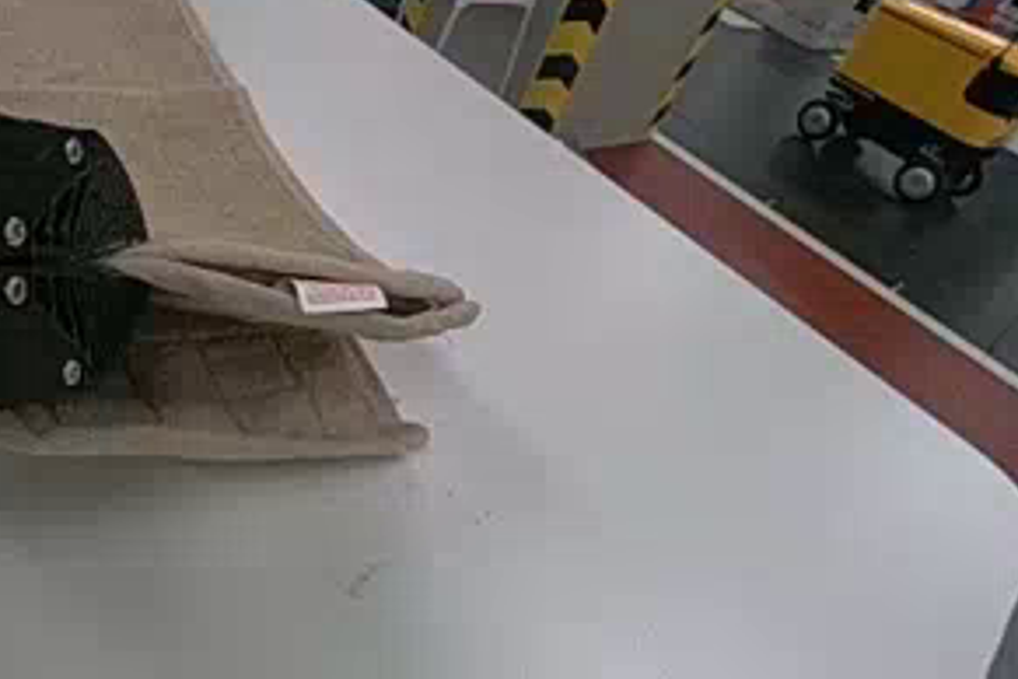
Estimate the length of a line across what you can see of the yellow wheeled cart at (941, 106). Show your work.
Real size: about 77.2 cm
Opposite edges: (851, 42), (999, 147)
Apparent size = sqrt((999 - 851)^2 + (147 - 42)^2) = 181 px
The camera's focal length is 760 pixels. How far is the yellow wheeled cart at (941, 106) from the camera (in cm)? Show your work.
Distance = focal length * real size / apparent size = 760 * 77.2 / 181 = 324.2 cm
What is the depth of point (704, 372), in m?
0.36
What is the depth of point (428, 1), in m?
2.64
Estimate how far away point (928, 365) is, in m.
2.28
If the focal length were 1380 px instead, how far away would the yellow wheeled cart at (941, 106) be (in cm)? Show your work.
Distance = focal length * real size / apparent size = 1380 * 77.2 / 181 = 588.6 cm
